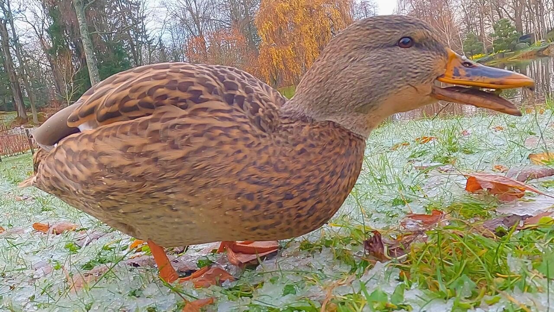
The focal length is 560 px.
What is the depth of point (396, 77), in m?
0.415
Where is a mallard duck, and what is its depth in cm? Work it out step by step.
Position in the image: (245, 136)
Endpoints: (24, 183), (528, 78)
Size in the image = √((528 - 24)² + (183 - 78)²) = 515 px
Real size ≈ 38.0 cm
Depth = focal length × real size / size in the image = 560 × 38.0 / 515 = 41.3 cm
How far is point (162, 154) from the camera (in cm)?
39.2
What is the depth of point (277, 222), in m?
0.394
